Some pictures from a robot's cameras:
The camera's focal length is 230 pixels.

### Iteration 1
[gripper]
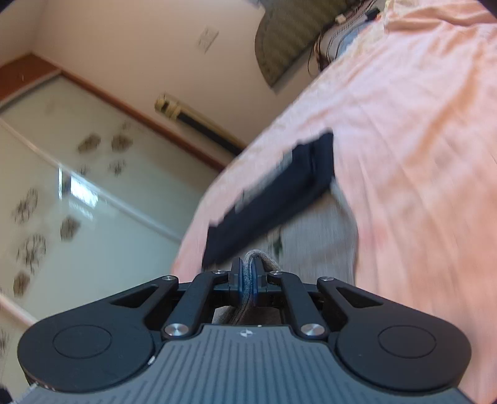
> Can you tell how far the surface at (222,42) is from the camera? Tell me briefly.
About 115.2 centimeters.
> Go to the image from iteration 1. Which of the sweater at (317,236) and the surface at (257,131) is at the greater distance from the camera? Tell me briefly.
The surface at (257,131), I'd say.

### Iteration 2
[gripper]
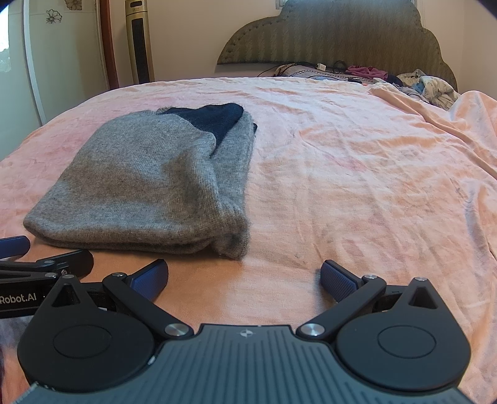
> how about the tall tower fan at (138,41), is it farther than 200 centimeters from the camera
No
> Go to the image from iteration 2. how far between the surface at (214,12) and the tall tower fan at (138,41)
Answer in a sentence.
The distance is about 48.5 centimeters.
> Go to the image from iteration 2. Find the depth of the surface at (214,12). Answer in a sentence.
It's about 101.7 centimeters away.
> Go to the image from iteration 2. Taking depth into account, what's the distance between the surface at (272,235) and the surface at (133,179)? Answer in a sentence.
They're about 12.1 centimeters apart.
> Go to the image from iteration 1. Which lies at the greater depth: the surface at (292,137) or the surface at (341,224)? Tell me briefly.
The surface at (292,137).
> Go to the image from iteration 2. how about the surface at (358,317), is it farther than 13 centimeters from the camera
No
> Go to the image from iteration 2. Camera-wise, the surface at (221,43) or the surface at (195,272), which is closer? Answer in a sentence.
Pretty sure it's the surface at (195,272).
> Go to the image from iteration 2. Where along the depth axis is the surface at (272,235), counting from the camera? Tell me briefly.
Approximately 16.4 centimeters.
